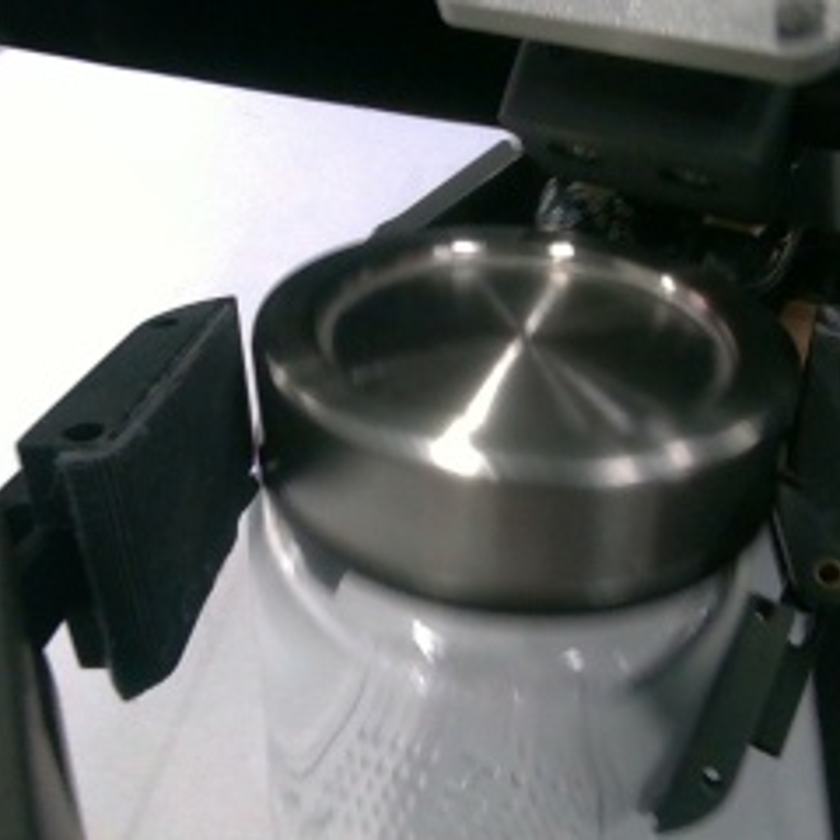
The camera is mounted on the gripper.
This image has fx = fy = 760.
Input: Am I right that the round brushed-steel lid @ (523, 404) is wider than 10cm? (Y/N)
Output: N
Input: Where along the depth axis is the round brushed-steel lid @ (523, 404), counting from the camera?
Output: approximately 8.9cm
